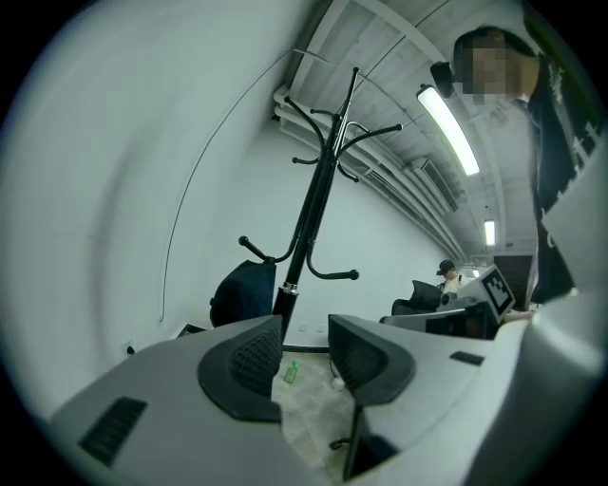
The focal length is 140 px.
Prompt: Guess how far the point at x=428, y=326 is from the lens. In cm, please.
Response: 11.8 centimeters

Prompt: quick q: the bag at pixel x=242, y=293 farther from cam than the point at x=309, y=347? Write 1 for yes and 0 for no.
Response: 0

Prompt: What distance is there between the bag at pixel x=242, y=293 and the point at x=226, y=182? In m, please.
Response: 1.373 meters

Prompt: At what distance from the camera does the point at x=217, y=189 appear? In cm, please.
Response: 107.1 centimeters

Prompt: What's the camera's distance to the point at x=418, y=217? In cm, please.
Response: 248.8 centimeters

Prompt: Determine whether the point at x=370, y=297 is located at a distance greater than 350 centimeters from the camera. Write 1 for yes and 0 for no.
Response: 0

